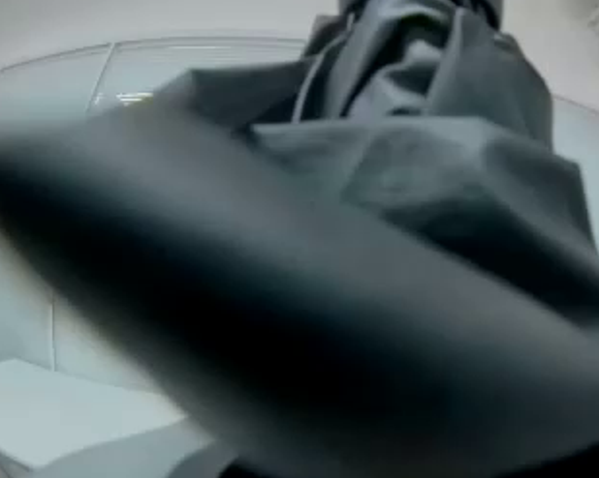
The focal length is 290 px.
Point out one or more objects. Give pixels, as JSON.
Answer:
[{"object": "umbrella", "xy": [402, 198]}]

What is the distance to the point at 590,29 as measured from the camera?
1477 millimetres

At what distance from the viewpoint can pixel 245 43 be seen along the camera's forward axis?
1712mm

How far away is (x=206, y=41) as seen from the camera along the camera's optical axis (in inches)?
68.56

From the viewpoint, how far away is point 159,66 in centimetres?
175.7

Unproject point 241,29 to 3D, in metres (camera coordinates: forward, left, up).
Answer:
(1.678, 0.434, 1.270)

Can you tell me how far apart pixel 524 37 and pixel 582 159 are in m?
1.07

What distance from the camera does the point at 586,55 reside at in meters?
1.46

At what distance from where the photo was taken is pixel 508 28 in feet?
5.04

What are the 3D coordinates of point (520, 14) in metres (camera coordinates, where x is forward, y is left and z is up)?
(1.547, -1.584, 1.885)

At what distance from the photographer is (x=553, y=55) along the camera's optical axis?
1.49 metres

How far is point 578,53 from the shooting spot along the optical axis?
146.6 centimetres
